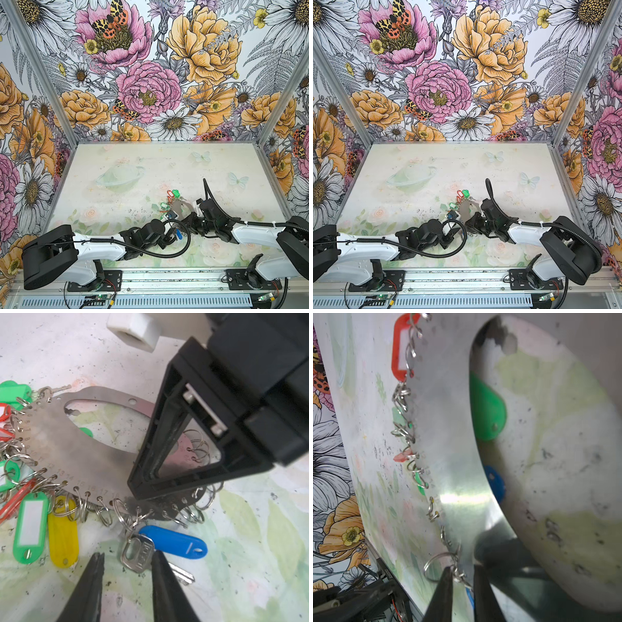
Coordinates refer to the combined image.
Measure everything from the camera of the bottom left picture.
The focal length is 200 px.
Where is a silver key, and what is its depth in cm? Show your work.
Position in the image: (136, 551)
Edge pixels: (131, 570), (143, 535)
Span in pixels = sqrt((143 - 131)**2 + (570 - 535)**2) = 37 px
Physical span ~ 2.5 cm
Distance from the camera = focal length * physical span / span in pixels = 200 * 2.5 / 37 = 13.5 cm
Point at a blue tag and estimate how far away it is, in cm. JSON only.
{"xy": [177, 545], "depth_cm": 13.8}
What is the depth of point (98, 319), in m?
0.281
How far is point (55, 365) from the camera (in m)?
0.239
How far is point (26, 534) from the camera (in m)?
0.147
